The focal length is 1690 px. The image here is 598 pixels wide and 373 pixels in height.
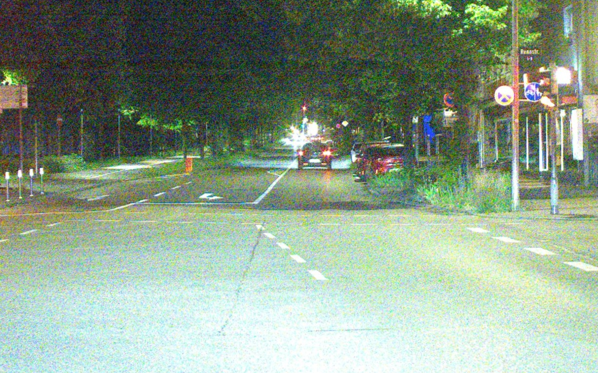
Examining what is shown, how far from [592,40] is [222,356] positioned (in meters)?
41.8

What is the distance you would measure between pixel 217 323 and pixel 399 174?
4378 centimetres

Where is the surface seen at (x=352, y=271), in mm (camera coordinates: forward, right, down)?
(20384, 639, 1008)

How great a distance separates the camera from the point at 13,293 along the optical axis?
653 inches

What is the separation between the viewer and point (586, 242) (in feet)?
87.4

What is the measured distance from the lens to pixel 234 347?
12479 mm

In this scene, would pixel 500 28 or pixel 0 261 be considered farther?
pixel 500 28

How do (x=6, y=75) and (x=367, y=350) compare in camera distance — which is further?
(x=6, y=75)

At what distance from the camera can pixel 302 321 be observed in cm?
1434

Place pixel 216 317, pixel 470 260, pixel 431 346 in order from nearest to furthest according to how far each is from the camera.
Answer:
1. pixel 431 346
2. pixel 216 317
3. pixel 470 260

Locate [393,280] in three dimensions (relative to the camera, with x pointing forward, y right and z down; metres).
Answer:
(19.08, 1.07, 1.06)

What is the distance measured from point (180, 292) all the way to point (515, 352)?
17.8ft

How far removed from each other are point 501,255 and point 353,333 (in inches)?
396

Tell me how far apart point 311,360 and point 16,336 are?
2575 mm

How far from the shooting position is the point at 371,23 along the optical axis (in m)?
40.8

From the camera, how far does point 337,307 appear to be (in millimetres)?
15626

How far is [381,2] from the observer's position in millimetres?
40917

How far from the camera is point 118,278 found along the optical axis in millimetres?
18887

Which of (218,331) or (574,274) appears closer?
(218,331)

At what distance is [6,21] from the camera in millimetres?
61563

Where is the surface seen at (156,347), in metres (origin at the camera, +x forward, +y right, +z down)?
(12.48, -1.05, 1.18)

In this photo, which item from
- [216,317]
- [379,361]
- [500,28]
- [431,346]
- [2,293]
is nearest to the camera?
[379,361]

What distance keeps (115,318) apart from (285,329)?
5.29 ft
